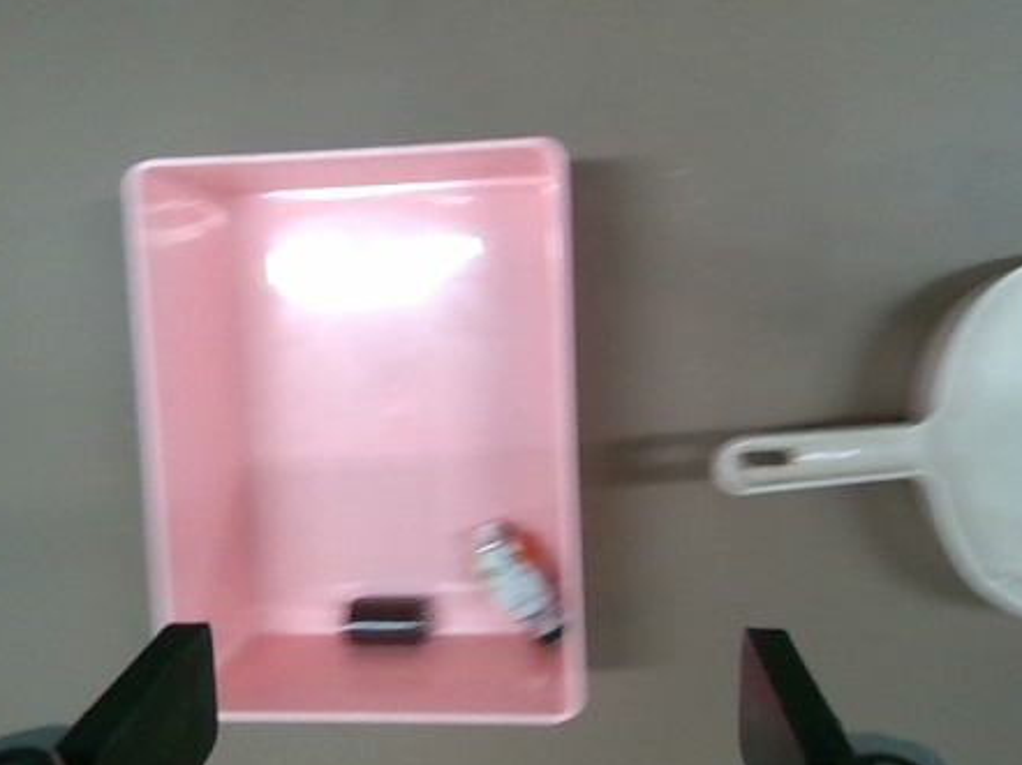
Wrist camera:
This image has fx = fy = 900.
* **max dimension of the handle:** 12.8 centimeters
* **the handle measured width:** 3.3 centimeters
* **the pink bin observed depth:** 59.4 centimeters
